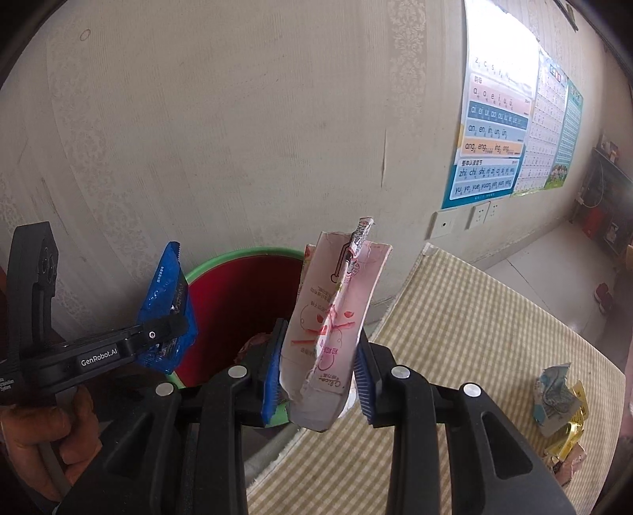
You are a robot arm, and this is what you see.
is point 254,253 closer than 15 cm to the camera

no

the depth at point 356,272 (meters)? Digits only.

0.114

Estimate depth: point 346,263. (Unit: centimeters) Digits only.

11.3

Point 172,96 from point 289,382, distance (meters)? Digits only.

0.350

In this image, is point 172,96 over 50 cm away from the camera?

no

